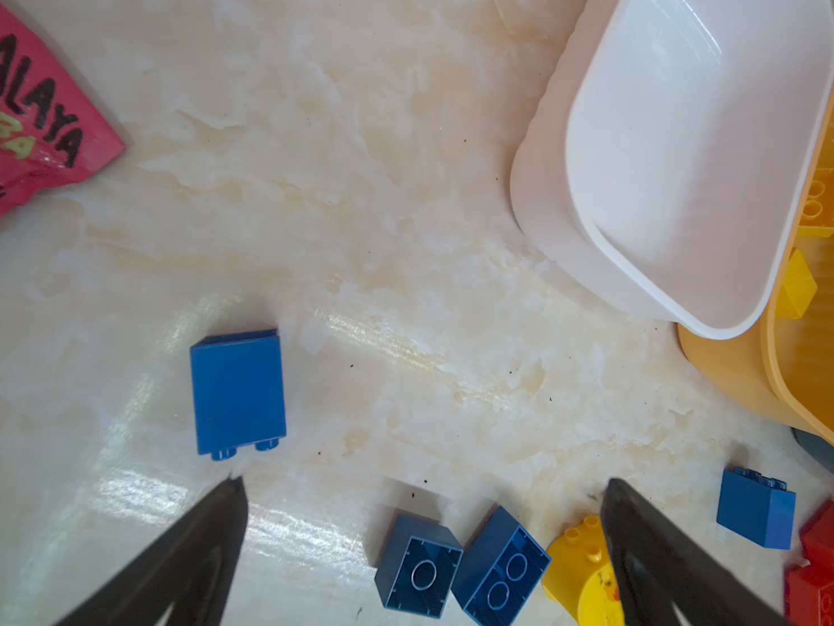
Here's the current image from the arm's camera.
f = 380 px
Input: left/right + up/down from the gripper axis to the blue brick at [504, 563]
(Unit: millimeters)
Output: 45 mm to the right; 129 mm down
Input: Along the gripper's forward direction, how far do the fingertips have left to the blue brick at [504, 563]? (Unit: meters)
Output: 0.06 m
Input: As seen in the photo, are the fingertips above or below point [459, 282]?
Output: below
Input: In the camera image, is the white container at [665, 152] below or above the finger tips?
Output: above
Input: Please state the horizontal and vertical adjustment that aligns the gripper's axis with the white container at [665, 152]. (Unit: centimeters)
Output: 18 cm to the right; 4 cm up
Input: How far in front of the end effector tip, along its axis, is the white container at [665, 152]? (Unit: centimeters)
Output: 22 cm
